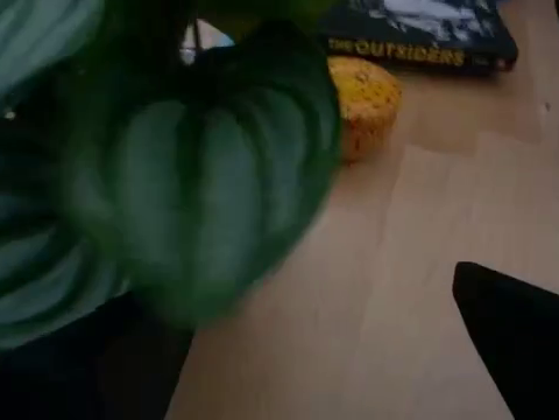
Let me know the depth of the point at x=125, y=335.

Estimated at 6.7 cm.

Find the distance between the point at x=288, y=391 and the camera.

About 13.0 cm from the camera.

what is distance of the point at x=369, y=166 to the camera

Roughly 20.7 cm.

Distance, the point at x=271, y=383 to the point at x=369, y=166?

About 12.5 cm apart.

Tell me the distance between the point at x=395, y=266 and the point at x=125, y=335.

Roughly 12.5 cm.

